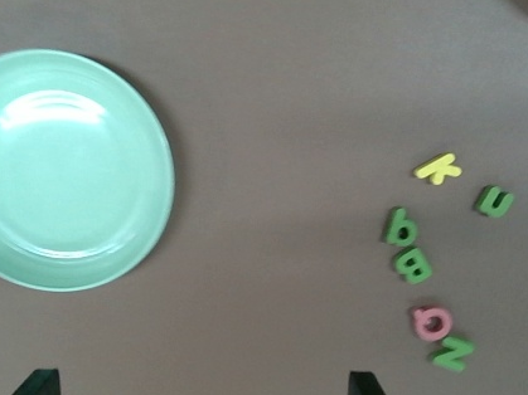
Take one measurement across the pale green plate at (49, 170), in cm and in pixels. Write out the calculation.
Actual size ≈ 19.8 cm
Edges: (49, 50), (49, 289)
Size in the image = 289 - 50 = 239 px
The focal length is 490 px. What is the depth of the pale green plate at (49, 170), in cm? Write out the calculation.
Distance from the camera = focal length · actual size / size in the image = 490 · 19.8 / 239 = 40.6 cm
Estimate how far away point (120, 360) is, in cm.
46.4
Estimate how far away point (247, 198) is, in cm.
42.7
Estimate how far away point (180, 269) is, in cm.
44.2
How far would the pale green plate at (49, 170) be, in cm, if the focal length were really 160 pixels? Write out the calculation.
Distance from the camera = focal length · actual size / size in the image = 160 · 19.8 / 239 = 13.3 cm
